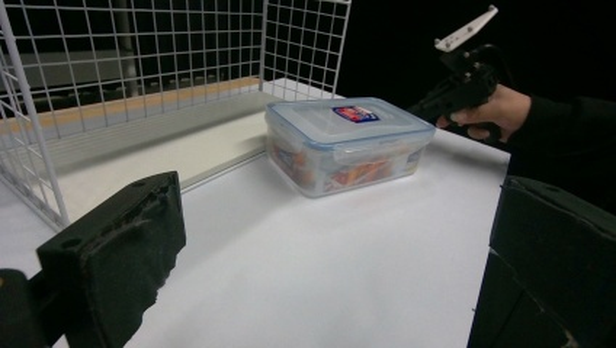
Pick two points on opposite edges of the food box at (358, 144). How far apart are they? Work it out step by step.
Actual span ~ 19.7 cm
Opposite edges: (269, 152), (431, 138)
Apparent span = sqrt((431 - 269)**2 + (152 - 138)**2) = 163 px
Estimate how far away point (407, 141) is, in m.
0.362
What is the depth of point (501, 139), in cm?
46.2
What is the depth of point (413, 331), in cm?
21.9
